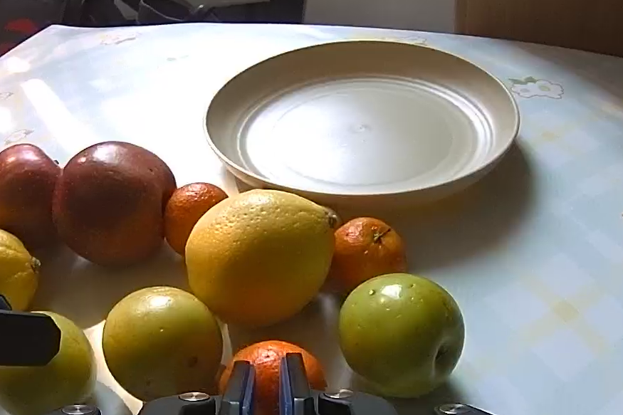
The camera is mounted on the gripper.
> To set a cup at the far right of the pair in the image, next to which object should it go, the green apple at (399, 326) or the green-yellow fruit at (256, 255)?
the green apple
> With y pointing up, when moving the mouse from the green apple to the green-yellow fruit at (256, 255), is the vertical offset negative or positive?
positive
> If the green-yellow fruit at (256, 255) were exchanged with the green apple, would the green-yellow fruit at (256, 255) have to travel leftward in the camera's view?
no
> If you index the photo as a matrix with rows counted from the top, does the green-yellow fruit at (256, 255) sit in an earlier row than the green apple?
yes
